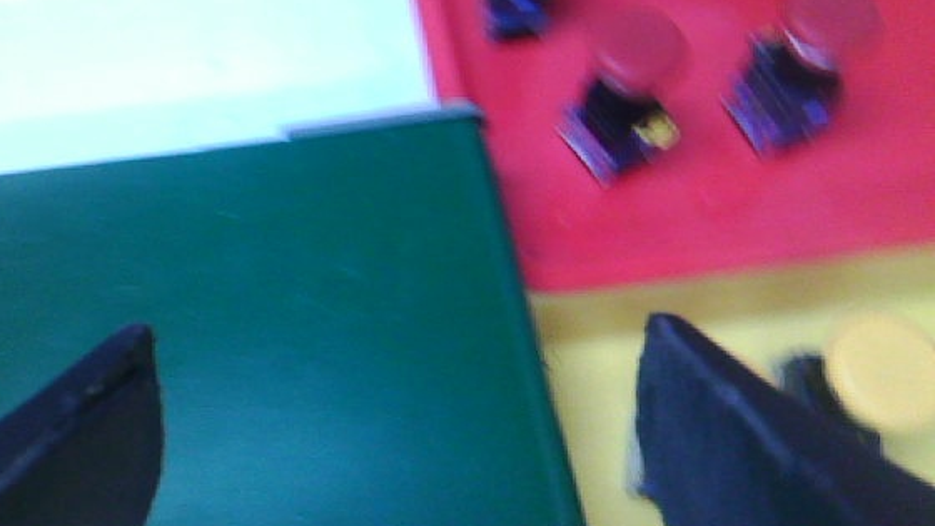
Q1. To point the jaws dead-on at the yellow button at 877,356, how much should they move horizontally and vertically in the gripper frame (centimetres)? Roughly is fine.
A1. Go 15 cm right and 8 cm down.

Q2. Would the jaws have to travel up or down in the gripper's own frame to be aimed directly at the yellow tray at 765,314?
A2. Move down.

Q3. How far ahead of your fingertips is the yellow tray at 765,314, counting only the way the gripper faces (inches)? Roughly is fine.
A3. It's 8 in.

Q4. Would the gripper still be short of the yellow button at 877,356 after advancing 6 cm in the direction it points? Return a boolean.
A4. True

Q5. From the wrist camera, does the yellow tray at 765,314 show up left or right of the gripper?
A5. It's right for the yellow tray at 765,314.

